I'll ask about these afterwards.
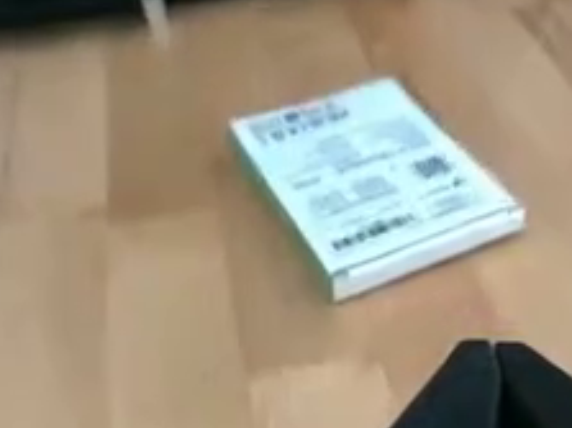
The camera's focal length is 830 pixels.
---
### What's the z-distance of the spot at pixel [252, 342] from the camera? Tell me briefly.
12.1 inches.

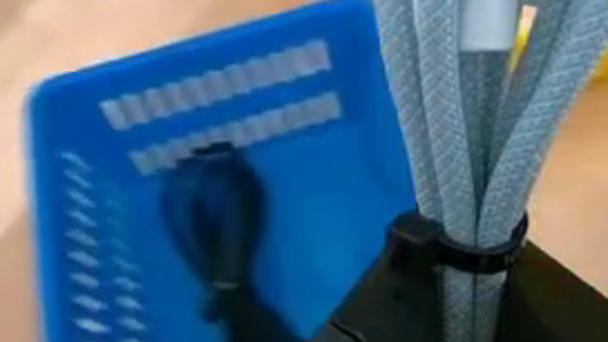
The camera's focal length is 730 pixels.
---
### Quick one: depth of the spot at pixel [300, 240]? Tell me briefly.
I'd say 9.9 inches.

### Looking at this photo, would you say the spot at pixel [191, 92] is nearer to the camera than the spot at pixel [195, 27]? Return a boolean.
true

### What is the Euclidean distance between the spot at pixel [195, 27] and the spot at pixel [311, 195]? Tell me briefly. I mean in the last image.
~3.8 inches

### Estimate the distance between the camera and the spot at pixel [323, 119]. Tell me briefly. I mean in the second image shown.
It's roughly 10.4 inches from the lens.

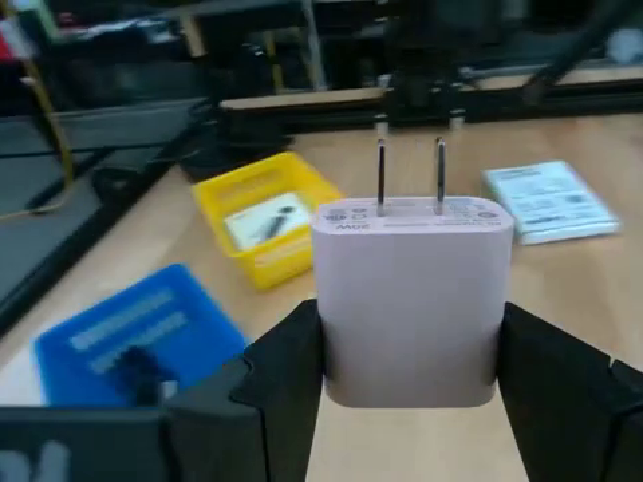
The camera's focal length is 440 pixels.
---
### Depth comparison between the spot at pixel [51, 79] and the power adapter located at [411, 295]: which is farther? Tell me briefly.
Looks like the spot at pixel [51, 79].

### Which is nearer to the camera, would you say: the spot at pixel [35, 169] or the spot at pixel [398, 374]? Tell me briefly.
The spot at pixel [398, 374] is the nearer one.

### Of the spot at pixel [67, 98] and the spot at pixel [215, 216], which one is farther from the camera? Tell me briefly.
The farther one is the spot at pixel [67, 98].

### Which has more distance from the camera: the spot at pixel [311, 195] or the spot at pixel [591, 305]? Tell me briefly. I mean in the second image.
It's the spot at pixel [311, 195].

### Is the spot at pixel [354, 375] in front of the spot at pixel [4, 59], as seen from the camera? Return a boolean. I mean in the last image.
true

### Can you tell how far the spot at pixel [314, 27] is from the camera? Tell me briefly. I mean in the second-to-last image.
9.1 inches or so.

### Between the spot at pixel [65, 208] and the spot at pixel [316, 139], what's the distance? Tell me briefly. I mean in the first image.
4.5 inches

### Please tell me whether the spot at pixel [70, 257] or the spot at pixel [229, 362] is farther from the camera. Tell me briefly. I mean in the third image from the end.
The spot at pixel [70, 257] sits farther back.

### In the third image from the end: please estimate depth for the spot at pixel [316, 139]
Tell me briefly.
Maybe 14.8 inches.

